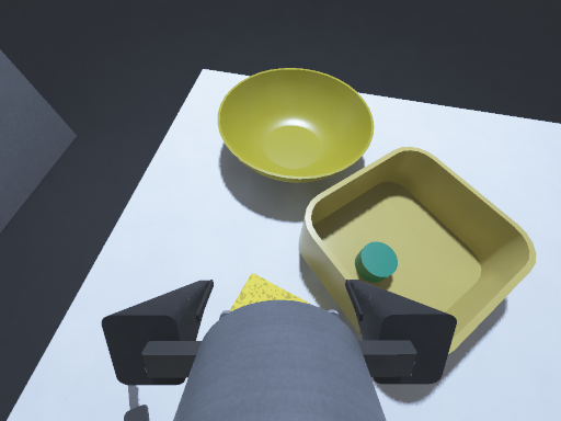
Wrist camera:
1. What distance separates the bin near (425,234) from the camera? [mm] Just the number.
304
2. By how much does the camera's distance to the surface at (91,41) exceed its distance to the bowl near (295,124)? [mm] Just the number.
1483
3. Say how much deeper the surface at (111,175) sits than the cylinder near (376,262). [mm] Just the number.
1044
4. the depth at the key near (136,407)? [mm] Just the number.
216
5. Measure how far the bowl near (295,124) and the bin near (425,234) are from each other. [mm] Just the number.
230
